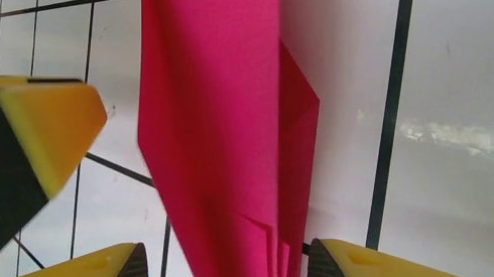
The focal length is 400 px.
**Question:** Report the horizontal and vertical correction that brings the gripper in line with the glossy tile seen at (465,198).
A) right 0.06 m and up 0.01 m
B) left 0.06 m and up 0.01 m
**Answer:** A) right 0.06 m and up 0.01 m

**Question:** From the fingertips, how far forward (along the gripper axis) is the paper seen at (243,242)?
A) 0.04 m
B) 0.06 m
**Answer:** A) 0.04 m

**Question:** Is my end effector aligned on the paper seen at (243,242) inside 0.01 m?
A) Yes
B) No
**Answer:** B) No

